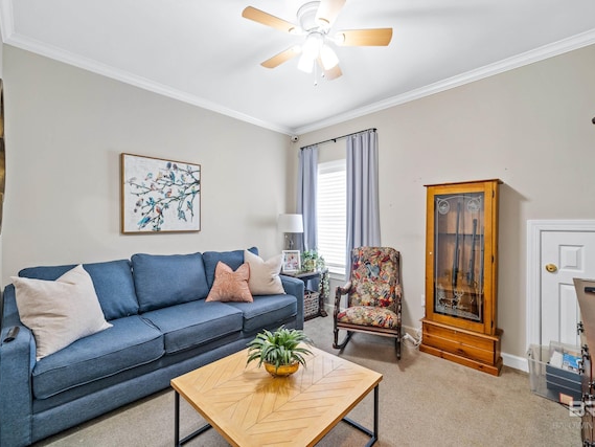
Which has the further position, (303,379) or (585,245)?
(585,245)

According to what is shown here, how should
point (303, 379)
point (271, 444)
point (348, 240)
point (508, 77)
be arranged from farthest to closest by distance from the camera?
point (348, 240), point (508, 77), point (303, 379), point (271, 444)

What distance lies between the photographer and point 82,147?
261 cm

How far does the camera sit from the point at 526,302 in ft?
7.99

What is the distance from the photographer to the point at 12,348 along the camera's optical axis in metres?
1.56

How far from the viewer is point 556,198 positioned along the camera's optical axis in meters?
2.29

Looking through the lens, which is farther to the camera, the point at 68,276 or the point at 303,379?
the point at 68,276

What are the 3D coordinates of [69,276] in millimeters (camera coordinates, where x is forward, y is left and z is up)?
(2144, 1674, -393)

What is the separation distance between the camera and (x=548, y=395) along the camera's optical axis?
2.06 meters

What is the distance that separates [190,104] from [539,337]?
4.12 m

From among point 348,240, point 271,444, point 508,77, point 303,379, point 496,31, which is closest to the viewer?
point 271,444

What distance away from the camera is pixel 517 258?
2.49 metres

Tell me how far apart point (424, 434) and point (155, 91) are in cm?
373

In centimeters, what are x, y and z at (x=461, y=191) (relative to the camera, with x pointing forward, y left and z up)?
(261, -153, 30)

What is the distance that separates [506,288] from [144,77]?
13.1 feet

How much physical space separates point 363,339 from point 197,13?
3.29m

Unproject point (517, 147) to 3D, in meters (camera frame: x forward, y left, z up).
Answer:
(2.48, -1.95, 0.68)

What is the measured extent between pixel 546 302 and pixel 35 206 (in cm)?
431

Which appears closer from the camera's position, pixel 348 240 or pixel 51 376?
pixel 51 376

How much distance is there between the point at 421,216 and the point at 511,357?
1500 mm

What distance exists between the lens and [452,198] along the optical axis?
2.71 meters

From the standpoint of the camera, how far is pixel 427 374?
7.94ft

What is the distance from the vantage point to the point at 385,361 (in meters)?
2.65
